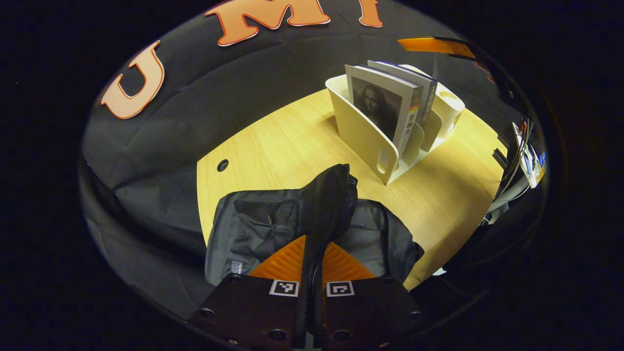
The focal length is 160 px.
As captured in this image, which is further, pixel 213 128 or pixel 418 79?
pixel 213 128

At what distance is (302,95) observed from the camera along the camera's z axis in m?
0.584

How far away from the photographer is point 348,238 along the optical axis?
0.266 meters

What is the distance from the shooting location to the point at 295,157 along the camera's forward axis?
17.34 inches

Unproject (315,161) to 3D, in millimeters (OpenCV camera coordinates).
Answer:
(9, -42, 416)

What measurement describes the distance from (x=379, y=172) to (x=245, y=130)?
0.538 m

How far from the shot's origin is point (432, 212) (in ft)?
0.892

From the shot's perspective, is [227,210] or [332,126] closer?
[227,210]

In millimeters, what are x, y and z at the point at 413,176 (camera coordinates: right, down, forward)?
(250, 1, 328)

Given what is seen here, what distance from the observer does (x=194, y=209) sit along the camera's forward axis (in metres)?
0.713

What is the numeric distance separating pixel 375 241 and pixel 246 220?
0.918 ft

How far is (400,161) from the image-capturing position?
353 millimetres

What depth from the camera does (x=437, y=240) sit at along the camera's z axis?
23.6cm

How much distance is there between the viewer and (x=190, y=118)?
1.299 ft

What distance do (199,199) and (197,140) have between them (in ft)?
0.876

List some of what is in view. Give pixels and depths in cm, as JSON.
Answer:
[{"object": "black schoolbag", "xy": [263, 226], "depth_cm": 31.0}, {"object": "wooden table", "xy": [272, 146], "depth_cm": 49.0}, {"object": "cream bookshelf", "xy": [363, 136], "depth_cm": 30.5}, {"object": "portrait cover", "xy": [379, 104], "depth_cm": 24.1}]

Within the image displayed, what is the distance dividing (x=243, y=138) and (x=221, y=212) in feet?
1.191

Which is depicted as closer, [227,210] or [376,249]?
[376,249]
